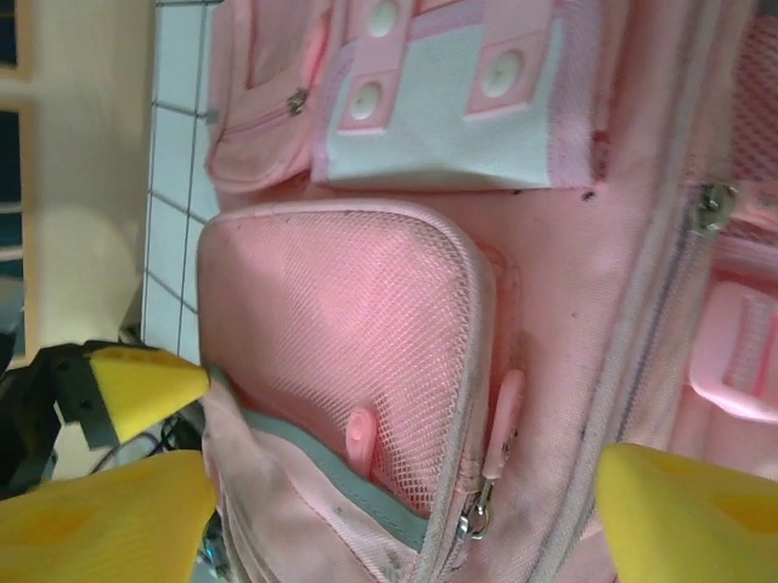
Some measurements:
**Would the fingertips stop short of the zip slider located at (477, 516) with the gripper advancing 0.71 inches?**
Yes.

**The zip slider located at (477, 516) needs to end up where the pocket located at (471, 102) is; how far left/right, up/down and forward/back should it go by the camera's axes?**
0.0 inches left, 5.1 inches up, 0.3 inches forward.

